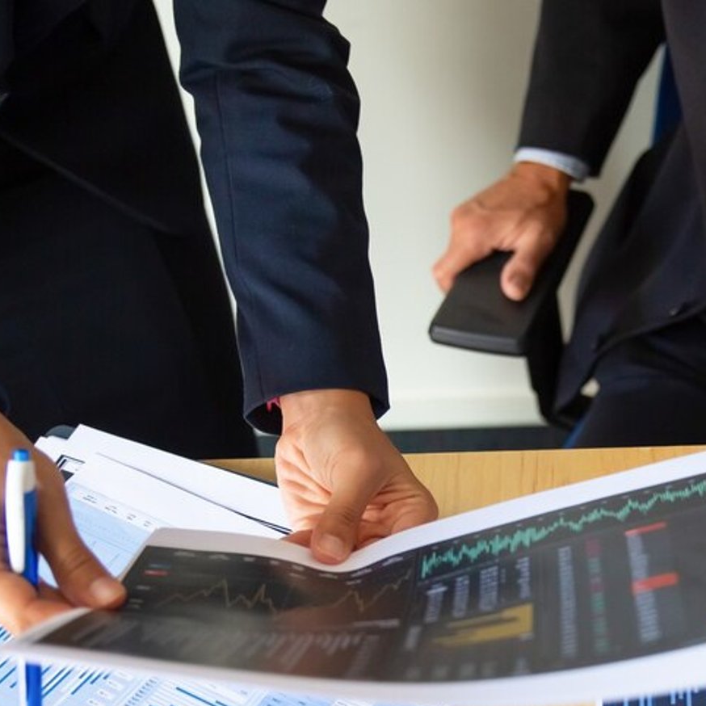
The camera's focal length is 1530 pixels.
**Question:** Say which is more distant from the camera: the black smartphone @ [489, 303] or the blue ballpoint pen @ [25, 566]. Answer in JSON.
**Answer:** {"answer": "black smartphone"}

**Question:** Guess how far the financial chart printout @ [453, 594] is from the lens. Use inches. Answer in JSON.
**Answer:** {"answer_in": 22.8}

